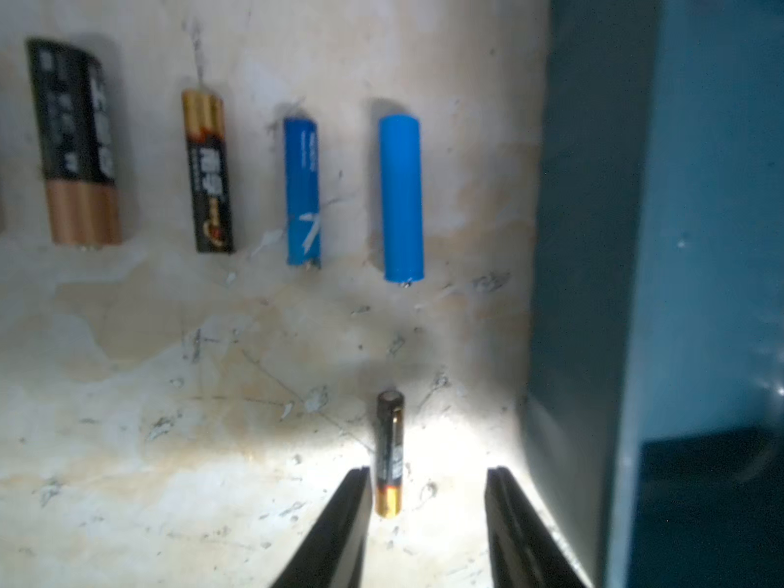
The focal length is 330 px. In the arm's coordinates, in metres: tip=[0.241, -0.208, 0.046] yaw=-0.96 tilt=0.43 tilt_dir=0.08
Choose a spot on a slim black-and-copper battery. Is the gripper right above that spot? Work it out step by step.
Slim black-and-copper battery: pixel (390, 456)
Going straight down, the gripper lands at: (417, 424)
Error right in the picture ≈ -0.011 m
Error up in the picture ≈ -0.006 m
Picture right, in the arm's axes = (cos(yaw), sin(yaw)) = (cos(-0.96), sin(-0.96)) = (0.574, -0.819)
Picture up, in the arm's axes = (-sin(yaw), cos(yaw)) = (0.819, 0.574)
Move = error right × picture right + error up × picture up = -0.011 × (0.574, -0.819) + (-0.006) × (0.819, 0.574) = (-0.011, 0.006) m
New position = tip + move = (0.241, -0.208) + (-0.011, 0.006) = (0.230, -0.202) m
Distance to move = √((-0.011)² + 0.006²) = 0.013 m
Lined up (within 0.02 m)? 0.013 < 0.02, so yes
